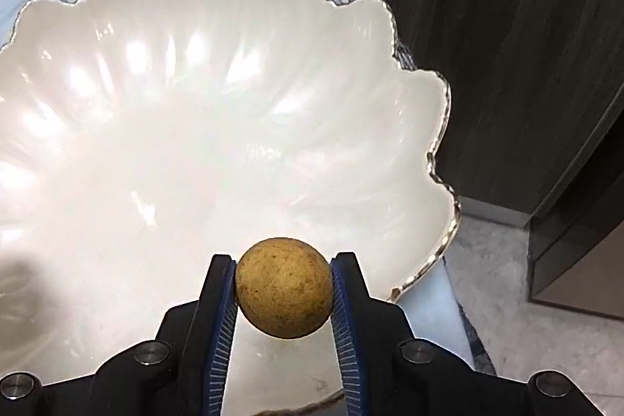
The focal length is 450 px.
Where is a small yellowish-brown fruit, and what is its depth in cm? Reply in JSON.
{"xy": [281, 277], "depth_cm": 10.4}
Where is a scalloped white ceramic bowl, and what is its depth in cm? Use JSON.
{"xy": [151, 124], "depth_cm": 26.4}
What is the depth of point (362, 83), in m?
0.225
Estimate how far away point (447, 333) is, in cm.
17.9
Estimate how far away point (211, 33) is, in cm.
27.5
